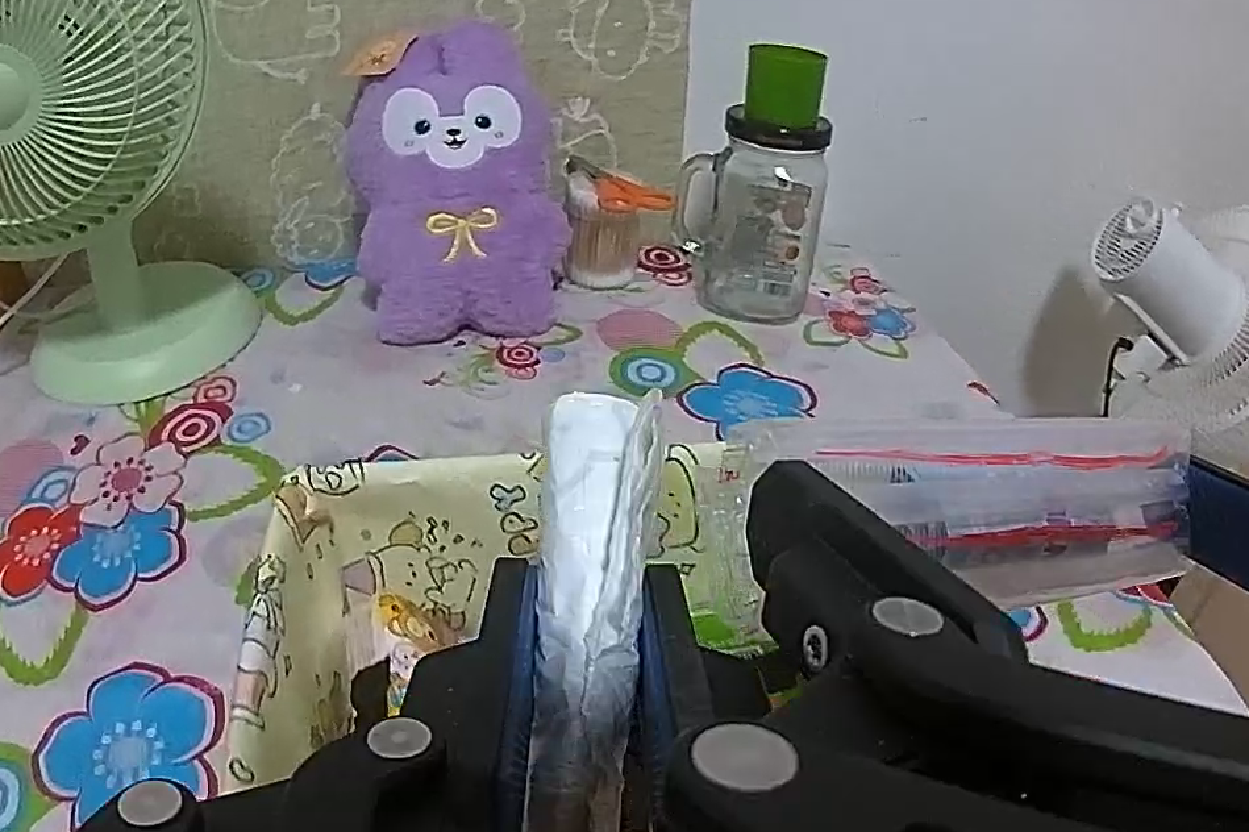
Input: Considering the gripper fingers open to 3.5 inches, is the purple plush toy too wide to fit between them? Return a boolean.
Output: true
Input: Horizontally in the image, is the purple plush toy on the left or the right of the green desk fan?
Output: right
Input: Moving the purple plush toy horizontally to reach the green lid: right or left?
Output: right
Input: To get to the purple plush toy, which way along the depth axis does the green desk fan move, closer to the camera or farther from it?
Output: farther
